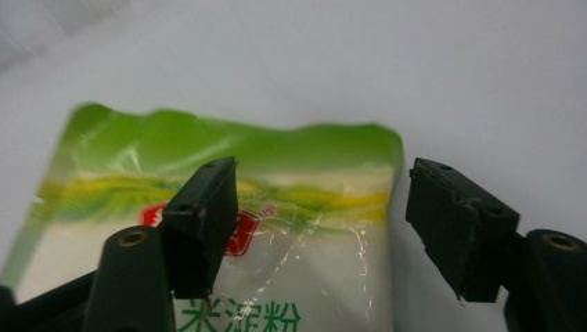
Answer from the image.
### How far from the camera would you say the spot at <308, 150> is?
About 13.2 cm.

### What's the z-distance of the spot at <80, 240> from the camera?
About 10.4 cm.

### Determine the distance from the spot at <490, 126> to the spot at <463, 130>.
About 1.3 cm.

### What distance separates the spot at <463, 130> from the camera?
About 14.4 cm.

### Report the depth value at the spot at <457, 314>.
About 10.7 cm.

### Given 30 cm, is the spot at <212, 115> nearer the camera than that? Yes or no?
Yes.

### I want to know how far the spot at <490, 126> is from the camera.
About 14.4 cm.

